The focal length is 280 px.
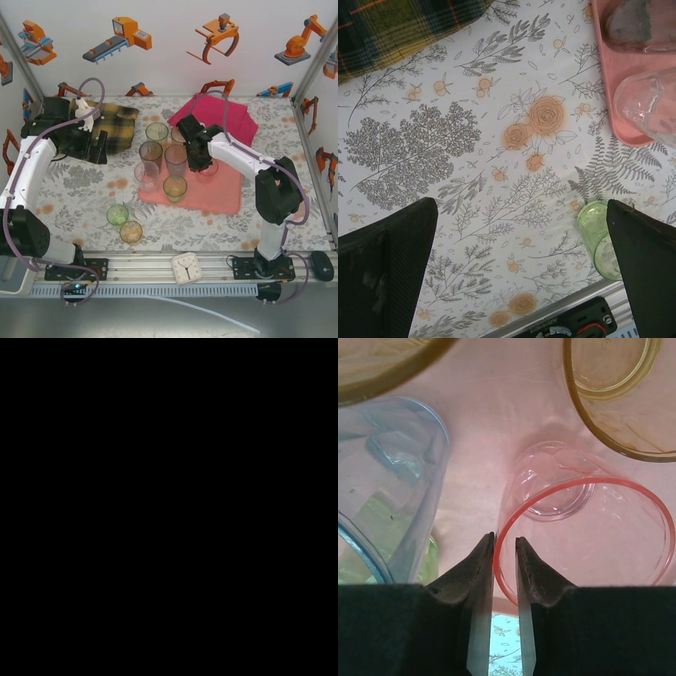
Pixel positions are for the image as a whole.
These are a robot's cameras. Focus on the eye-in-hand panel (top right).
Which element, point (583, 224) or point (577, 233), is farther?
point (577, 233)

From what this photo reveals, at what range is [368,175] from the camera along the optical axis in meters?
0.314

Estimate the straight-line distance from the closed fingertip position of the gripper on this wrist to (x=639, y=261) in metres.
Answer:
0.065

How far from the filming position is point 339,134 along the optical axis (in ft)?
0.977

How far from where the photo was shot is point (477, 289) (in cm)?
37.7

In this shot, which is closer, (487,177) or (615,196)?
(487,177)

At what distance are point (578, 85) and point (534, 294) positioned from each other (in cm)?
28.9

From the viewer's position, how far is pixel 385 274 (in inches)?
3.78

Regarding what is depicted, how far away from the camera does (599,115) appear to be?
12.71 inches

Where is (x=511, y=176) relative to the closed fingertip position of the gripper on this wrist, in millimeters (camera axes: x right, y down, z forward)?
(-2, -10, 184)

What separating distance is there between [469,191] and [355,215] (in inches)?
5.27

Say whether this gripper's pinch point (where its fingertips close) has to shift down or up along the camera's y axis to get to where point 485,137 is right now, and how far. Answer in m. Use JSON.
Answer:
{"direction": "up", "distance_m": 0.055}

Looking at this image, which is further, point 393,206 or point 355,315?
point 393,206

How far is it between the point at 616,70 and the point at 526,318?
0.358 meters

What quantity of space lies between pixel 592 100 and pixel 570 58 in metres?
0.055

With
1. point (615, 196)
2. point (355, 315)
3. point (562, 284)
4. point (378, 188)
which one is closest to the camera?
point (355, 315)

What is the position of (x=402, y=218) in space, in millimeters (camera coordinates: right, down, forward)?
(-42, 20, 112)

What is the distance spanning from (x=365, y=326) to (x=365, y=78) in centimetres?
26.4

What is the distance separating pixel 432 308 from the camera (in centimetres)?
37.8

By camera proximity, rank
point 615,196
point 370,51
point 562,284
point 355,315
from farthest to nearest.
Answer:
point 562,284
point 615,196
point 370,51
point 355,315

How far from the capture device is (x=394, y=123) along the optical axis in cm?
30.0

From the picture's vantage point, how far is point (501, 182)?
334 millimetres

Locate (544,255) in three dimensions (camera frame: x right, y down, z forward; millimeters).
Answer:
(51, 117, 373)

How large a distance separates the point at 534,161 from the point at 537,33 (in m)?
0.141

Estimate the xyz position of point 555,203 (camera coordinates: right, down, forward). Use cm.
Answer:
(6.2, 4.4, 35.0)

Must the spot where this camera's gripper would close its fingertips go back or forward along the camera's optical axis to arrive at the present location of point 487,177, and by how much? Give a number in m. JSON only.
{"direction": "forward", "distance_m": 0.181}

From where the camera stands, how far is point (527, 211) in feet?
1.148
